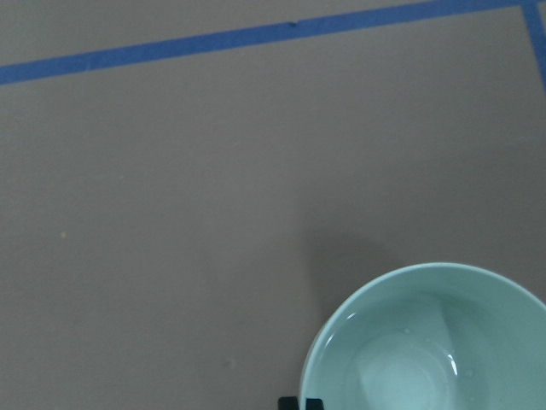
Distance from camera to point 272,387: does it exceed 10 cm? Return a boolean. True
Distance of point 429,299 from the lens (cm)? Number only. 18.9
camera to point 386,198 distance pls
In cm, please. Number only. 20.7
Camera-to-point 394,112 range (cm)? Number only. 21.4
At what distance from the camera does point 61,190 appear (cm)? Number only. 19.5
What's the length of the vector from point 386,198 to point 413,181 (cm)? Number only. 1.7
